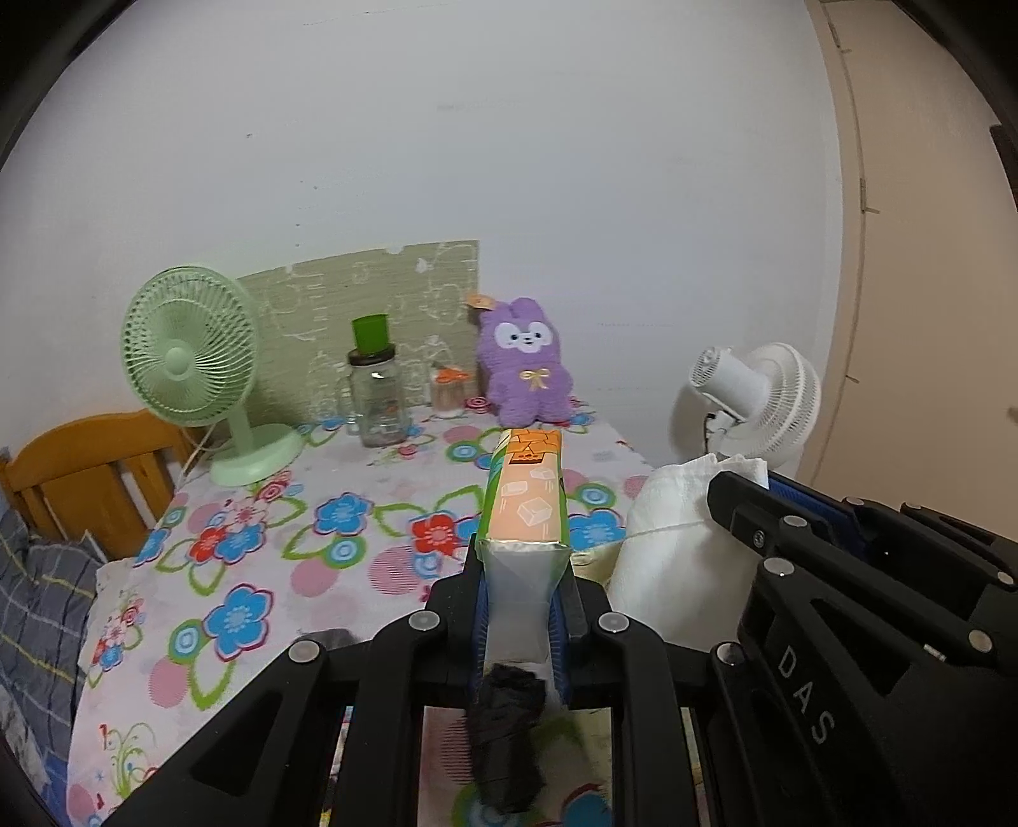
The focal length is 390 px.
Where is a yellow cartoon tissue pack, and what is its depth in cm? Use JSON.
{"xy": [521, 546], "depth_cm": 9.3}
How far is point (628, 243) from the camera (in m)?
0.664
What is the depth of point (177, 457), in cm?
56.3
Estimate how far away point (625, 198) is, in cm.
61.6
